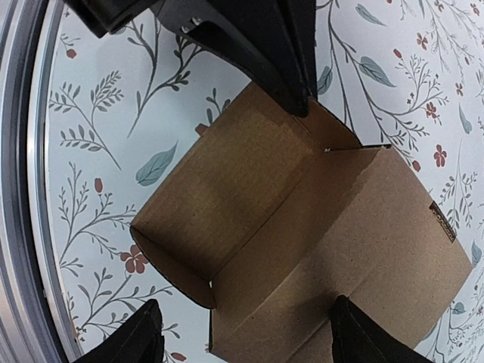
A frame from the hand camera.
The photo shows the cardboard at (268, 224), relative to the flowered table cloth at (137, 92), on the right.
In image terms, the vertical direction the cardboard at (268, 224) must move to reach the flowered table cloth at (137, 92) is up.
